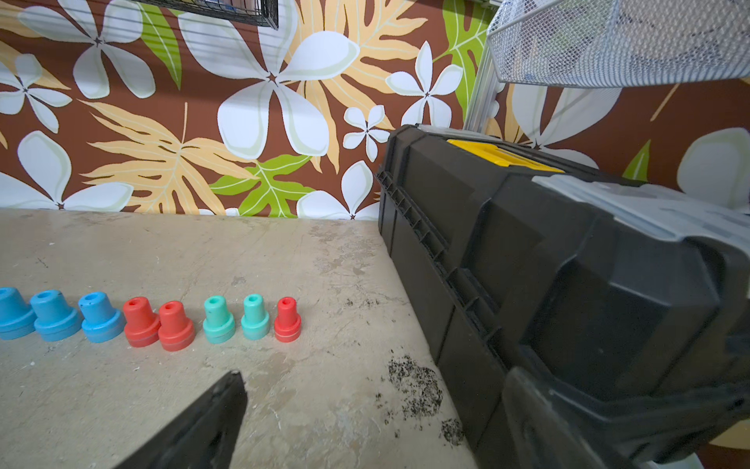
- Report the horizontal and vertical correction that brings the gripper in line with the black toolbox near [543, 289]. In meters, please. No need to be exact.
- 0.08 m to the right and 0.01 m up, then it's aligned.
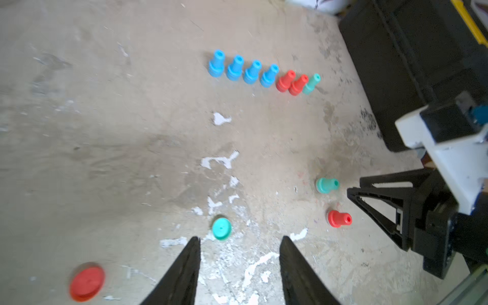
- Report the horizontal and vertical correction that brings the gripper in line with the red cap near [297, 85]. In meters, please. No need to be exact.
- 0.11 m to the right and 0.04 m up, then it's aligned.
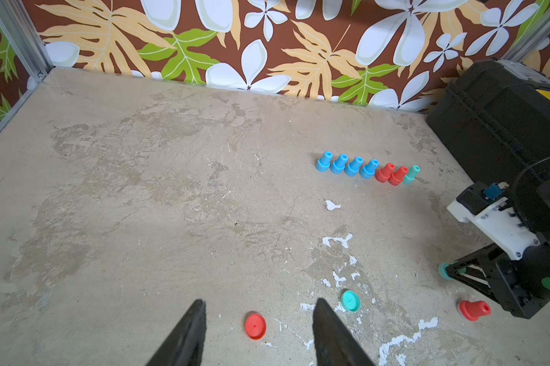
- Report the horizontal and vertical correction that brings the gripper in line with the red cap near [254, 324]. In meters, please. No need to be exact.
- 0.01 m to the left and 0.18 m down, then it's aligned.
